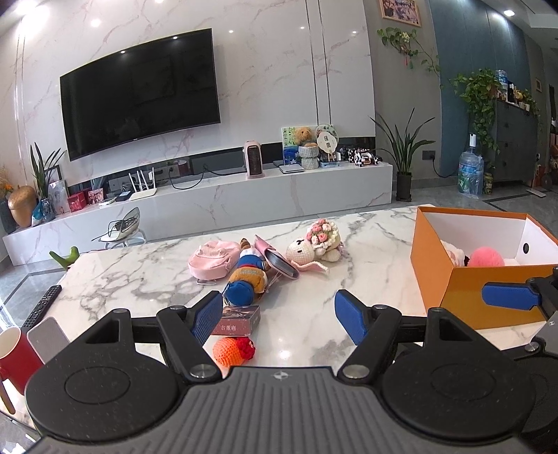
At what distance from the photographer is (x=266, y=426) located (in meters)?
0.044

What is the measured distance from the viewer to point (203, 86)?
58.03 inches

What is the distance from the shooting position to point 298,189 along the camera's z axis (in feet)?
5.668

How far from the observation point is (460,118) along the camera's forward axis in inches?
77.71

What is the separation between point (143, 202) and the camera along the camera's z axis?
155.5 cm

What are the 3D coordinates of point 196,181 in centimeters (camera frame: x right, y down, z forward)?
(-59.4, -37.2, 173.5)

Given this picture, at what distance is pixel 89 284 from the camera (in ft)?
1.671

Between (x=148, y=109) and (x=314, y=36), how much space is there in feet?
4.303

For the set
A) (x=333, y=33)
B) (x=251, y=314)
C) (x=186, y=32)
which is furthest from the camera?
(x=333, y=33)

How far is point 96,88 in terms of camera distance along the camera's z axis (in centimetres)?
129.1

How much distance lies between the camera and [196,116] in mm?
1555

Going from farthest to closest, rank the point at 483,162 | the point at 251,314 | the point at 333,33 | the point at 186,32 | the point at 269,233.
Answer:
the point at 483,162
the point at 333,33
the point at 186,32
the point at 269,233
the point at 251,314

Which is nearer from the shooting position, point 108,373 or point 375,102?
point 108,373

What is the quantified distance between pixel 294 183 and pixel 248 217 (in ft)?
1.253

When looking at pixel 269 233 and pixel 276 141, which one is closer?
pixel 269 233

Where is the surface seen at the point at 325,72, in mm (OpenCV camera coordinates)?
(331, -1207, 1658)

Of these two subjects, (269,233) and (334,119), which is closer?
(269,233)

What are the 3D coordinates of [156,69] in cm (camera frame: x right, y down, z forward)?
(-83.8, -111.1, 135.1)

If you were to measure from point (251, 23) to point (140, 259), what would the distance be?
177.4cm

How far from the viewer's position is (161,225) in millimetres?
1643

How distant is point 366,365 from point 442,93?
2704 mm

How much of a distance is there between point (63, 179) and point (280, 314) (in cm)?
222.8

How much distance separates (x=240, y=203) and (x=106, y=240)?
90.5cm
